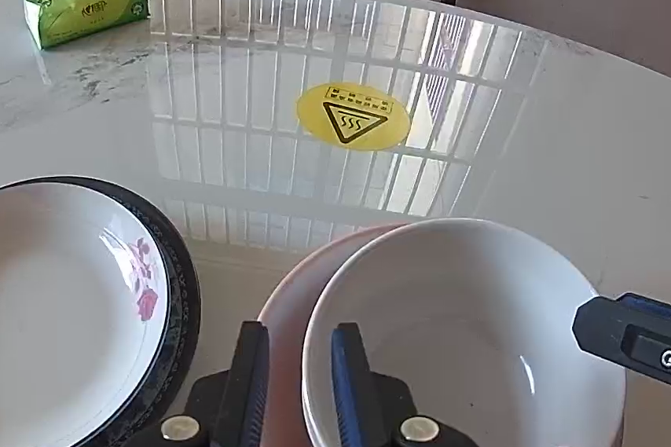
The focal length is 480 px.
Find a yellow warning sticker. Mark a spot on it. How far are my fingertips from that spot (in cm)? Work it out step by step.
Where the fingertips would meet: at (296, 333), depth: about 13.1 cm
Yellow warning sticker: at (354, 114), depth: about 39.6 cm
Forward = object depth - fingertip depth = 39.6 - 13.1 = 26.5 cm
Right of the fingertips: about 4.8 cm
Down from the fingertips: about -11.3 cm
Distance = sqrt(forward^2 + right^2 + down^2) = sqrt(26.5^2 + 4.8^2 + (-11.3)^2) = 29.2 cm
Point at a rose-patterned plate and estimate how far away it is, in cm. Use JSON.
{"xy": [16, 322], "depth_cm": 22.4}
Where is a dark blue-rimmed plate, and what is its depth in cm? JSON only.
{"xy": [188, 293], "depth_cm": 22.6}
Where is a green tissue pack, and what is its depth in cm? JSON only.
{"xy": [84, 7], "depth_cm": 43.7}
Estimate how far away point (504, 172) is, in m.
0.362
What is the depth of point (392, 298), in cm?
16.8
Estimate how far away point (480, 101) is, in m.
0.433
